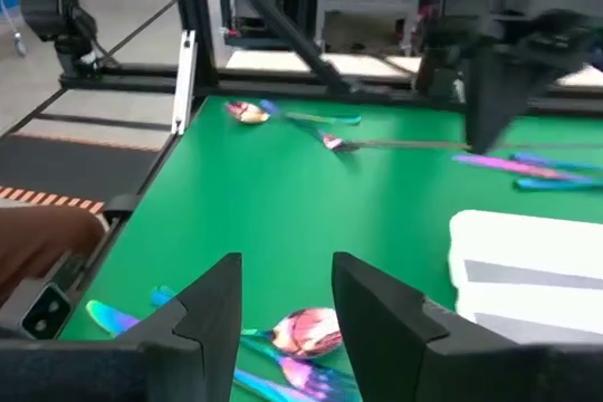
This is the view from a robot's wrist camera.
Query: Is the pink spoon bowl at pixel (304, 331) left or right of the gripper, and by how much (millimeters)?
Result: 29 millimeters right
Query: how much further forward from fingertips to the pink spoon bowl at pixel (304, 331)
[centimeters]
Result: approx. 14 centimeters
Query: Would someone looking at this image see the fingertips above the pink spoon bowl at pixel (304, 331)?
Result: yes
